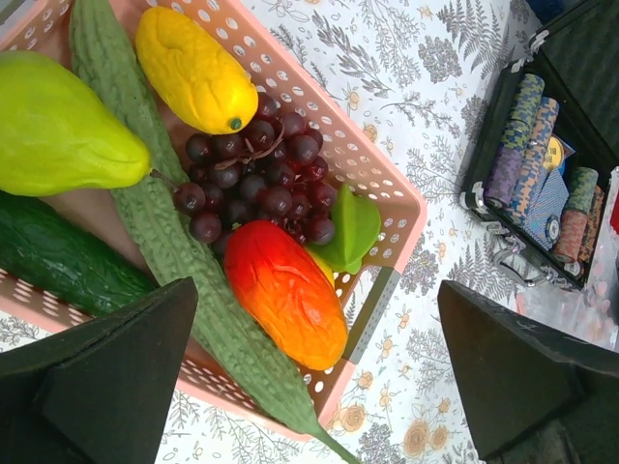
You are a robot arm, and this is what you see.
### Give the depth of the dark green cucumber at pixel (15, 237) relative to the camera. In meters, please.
Approximately 0.229 m.

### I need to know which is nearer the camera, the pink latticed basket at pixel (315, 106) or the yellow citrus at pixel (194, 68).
The yellow citrus.

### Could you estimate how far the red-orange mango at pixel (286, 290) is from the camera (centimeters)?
Approximately 24.6 cm.

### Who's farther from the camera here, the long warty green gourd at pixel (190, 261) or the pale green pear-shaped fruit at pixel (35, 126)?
The long warty green gourd.

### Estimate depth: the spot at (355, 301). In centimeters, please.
Approximately 41.4 cm.

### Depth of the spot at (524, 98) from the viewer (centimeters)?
Approximately 49.8 cm.

